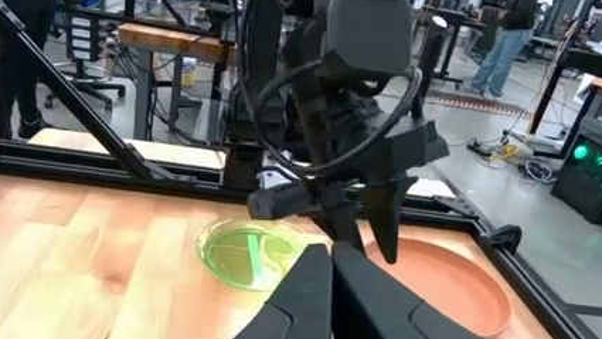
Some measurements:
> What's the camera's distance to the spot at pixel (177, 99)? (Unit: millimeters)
3070 millimeters
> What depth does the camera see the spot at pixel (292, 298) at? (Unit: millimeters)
74 millimeters
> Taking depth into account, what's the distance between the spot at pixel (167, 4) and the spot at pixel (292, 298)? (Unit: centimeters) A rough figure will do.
216 centimeters
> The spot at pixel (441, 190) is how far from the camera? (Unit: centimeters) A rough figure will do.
82 centimeters
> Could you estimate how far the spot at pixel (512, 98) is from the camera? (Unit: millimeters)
5027 millimeters
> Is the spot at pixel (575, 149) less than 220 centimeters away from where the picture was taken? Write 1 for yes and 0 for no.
0
